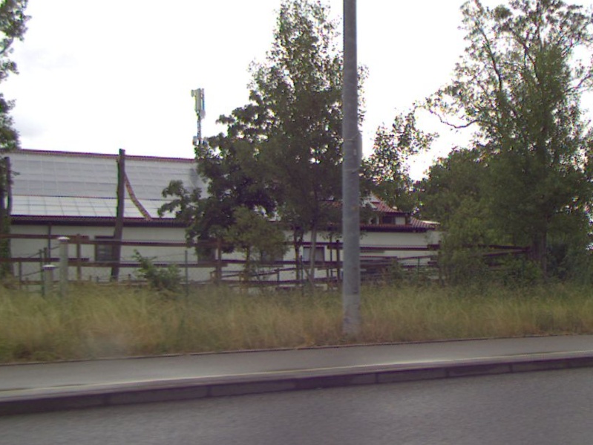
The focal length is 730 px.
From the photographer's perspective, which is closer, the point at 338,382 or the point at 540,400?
the point at 540,400

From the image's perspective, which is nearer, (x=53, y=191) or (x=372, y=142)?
(x=372, y=142)

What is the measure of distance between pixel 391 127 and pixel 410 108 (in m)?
0.70

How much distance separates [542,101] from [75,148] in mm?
49291

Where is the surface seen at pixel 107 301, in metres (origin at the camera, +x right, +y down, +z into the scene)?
(-2.92, 1.19, 11.40)

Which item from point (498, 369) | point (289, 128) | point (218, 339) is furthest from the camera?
point (289, 128)

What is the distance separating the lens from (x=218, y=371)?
25.5 feet

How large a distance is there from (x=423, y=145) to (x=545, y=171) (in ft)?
12.1

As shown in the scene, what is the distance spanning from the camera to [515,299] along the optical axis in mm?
16656

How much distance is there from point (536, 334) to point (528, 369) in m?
3.79

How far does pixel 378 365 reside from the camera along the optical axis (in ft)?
27.3

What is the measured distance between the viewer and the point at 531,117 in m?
20.5

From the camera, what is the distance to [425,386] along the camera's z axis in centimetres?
787

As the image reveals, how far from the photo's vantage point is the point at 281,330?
11.5 m

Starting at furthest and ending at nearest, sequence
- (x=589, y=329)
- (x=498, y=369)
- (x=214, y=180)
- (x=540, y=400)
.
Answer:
(x=214, y=180) > (x=589, y=329) > (x=498, y=369) > (x=540, y=400)

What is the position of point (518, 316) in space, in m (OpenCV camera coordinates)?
(4.24, 1.73, 13.73)

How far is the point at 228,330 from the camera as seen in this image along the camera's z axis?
11.1 m

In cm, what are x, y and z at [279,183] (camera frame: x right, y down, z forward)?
(-44, -97, 1931)

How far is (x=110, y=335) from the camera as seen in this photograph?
10.3 meters

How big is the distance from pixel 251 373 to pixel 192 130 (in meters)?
60.7

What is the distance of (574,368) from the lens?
9041 millimetres

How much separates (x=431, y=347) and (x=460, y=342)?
0.85 metres
